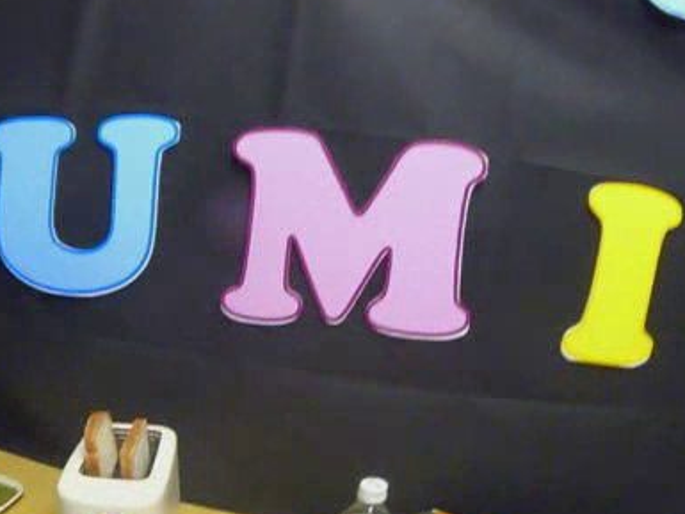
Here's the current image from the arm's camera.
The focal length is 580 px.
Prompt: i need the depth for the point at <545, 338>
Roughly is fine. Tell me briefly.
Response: Maybe 78 cm.

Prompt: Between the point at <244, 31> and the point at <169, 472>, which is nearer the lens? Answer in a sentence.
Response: The point at <169, 472> sits closer.

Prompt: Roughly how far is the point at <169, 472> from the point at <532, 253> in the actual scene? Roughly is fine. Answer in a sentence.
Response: I'd say 57 cm.

